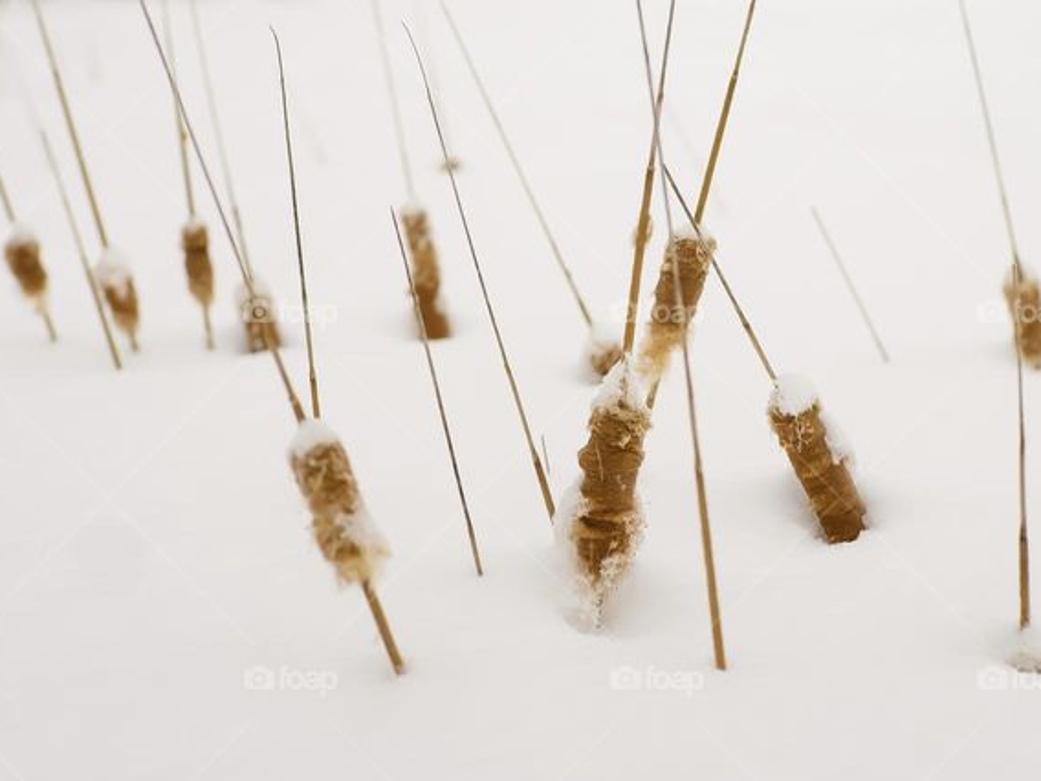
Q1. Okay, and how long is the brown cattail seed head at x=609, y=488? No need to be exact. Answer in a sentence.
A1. It measures roughly 18cm.

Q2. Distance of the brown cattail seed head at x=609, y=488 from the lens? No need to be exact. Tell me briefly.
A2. Looks like 96cm.

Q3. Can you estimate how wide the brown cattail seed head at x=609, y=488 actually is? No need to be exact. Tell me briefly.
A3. Close to 4cm.

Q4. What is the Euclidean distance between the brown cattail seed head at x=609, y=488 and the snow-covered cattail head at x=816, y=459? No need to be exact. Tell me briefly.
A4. Somewhere around 17cm.

